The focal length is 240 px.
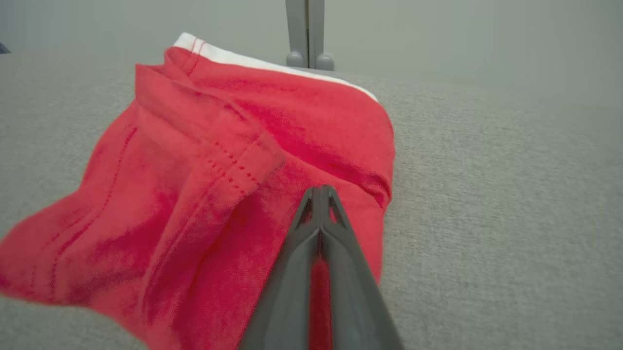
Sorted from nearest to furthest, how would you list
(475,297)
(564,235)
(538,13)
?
(475,297)
(564,235)
(538,13)

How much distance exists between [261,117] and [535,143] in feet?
0.695

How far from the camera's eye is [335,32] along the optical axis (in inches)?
19.33

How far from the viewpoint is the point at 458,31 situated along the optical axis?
17.20 inches

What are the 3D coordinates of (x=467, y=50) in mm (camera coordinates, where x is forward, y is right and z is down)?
(457, 302, -241)

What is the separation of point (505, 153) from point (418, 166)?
7.2 centimetres

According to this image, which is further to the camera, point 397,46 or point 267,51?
point 267,51

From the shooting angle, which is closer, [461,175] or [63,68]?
[461,175]

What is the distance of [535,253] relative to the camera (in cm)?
13.0

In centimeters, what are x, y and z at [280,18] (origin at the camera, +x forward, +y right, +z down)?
(48.9, -6.3, -32.1)

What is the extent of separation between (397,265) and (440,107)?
0.158m

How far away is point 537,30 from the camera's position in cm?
40.2

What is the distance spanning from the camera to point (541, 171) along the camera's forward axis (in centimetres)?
16.7

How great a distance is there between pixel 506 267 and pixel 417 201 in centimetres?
5.5

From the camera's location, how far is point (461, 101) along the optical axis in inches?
8.84

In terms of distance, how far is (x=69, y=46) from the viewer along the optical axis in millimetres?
654

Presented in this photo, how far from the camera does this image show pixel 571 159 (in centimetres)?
17.6

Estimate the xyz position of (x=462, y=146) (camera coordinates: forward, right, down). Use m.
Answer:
(0.180, 0.114, -0.021)

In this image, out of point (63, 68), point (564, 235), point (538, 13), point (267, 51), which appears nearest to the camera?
point (564, 235)

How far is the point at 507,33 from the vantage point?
1.376ft

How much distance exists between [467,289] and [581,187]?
126 millimetres

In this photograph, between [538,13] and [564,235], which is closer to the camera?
[564,235]

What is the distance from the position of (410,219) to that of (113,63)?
353mm
